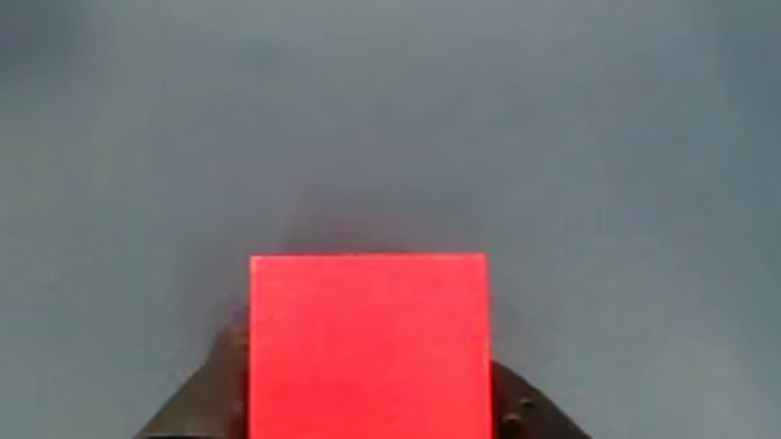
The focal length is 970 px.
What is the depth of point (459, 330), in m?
0.133
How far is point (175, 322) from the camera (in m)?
0.170
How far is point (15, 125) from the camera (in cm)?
17.8
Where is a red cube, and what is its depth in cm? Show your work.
Pixel: (369, 336)
Edges: (248, 381), (490, 381)
Span in pixels = 490 − 248 = 242 px
Actual span ≈ 3.3 cm
Distance from the camera = focal length × actual span ÷ span in pixels = 970 × 3.3 ÷ 242 = 13.2 cm
